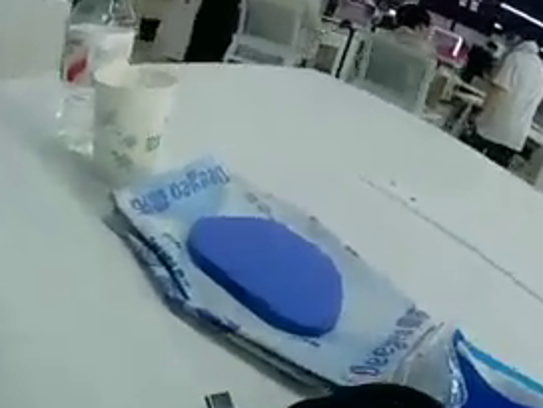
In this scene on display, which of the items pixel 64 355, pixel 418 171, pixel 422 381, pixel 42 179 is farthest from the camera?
pixel 418 171

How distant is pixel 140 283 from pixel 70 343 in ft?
0.20

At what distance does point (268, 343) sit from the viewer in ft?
0.65

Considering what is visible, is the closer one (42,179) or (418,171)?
(42,179)

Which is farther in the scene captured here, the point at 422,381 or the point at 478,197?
the point at 478,197

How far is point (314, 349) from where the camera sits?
0.21 metres

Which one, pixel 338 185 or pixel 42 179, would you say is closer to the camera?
pixel 42 179

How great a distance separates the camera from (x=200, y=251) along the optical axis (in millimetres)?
253

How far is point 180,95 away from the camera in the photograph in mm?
578

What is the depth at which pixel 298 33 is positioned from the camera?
2.69m

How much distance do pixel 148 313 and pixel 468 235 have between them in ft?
1.21

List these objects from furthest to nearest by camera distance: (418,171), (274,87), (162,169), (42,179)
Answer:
(274,87), (418,171), (162,169), (42,179)

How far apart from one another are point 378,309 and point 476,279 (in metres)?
0.16

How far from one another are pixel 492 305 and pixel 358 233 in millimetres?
136

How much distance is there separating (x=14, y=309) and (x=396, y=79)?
2294 millimetres

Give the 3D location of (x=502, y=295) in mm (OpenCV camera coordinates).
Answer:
(218, 75, 348)

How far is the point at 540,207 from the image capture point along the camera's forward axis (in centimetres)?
72.1

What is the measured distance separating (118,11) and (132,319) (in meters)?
0.26

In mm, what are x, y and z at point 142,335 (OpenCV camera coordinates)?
(-65, 64, 197)

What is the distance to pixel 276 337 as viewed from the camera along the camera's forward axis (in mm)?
210

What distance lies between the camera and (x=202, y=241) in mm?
262

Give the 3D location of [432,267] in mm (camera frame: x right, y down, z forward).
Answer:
(141, 51, 349)

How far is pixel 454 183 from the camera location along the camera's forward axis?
604mm
